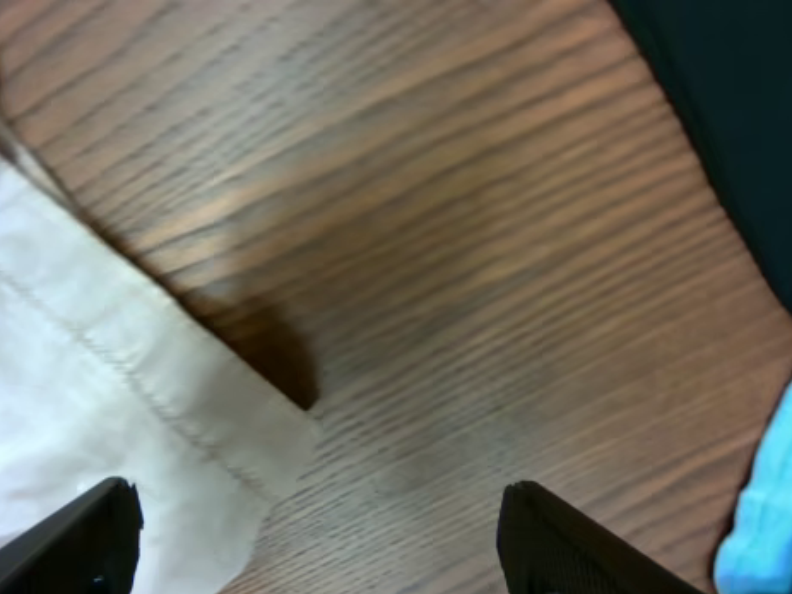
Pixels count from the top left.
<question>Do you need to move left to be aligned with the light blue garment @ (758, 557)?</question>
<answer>no</answer>
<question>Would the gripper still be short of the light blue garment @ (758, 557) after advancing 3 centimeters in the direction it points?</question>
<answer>yes</answer>
